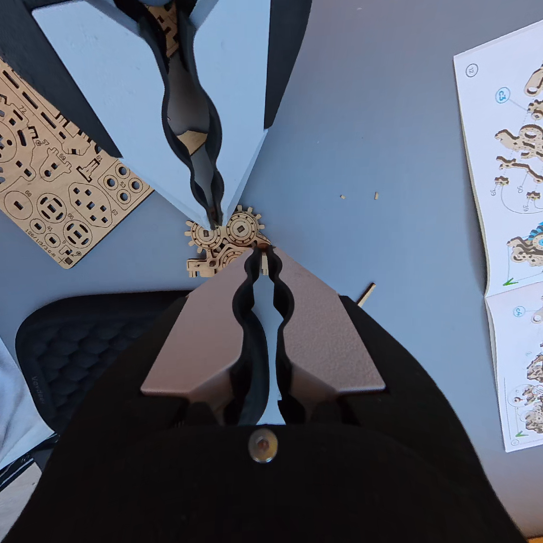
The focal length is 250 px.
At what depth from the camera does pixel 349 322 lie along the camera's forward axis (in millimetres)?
85

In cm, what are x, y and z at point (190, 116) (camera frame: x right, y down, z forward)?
(-4.9, -9.3, 14.8)

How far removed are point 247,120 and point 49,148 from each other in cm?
13.9

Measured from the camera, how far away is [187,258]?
6.83 inches

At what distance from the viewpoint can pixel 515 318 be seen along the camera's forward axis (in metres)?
0.18

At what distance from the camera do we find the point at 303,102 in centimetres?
14.7

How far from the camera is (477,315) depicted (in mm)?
186

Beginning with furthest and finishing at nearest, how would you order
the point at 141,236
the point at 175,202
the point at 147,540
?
1. the point at 141,236
2. the point at 175,202
3. the point at 147,540

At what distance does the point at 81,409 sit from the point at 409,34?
0.714 ft

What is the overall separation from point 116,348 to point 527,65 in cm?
30.4

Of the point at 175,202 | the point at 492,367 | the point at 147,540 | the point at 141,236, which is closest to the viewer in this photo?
the point at 147,540

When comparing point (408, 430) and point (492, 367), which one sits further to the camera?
point (492, 367)

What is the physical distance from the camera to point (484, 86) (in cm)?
14.4

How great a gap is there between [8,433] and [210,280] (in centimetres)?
29.8

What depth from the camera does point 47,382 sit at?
0.18m

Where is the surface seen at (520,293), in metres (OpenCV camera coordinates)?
(0.173, 0.015, 0.178)

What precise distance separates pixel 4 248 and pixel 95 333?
0.09 meters

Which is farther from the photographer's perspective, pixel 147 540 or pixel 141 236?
pixel 141 236

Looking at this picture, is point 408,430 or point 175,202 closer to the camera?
point 408,430

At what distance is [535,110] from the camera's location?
0.483 feet

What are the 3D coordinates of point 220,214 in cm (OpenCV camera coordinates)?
(-2.8, -3.1, 13.4)

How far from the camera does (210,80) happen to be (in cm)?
8.5

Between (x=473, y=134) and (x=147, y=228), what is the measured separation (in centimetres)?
21.2
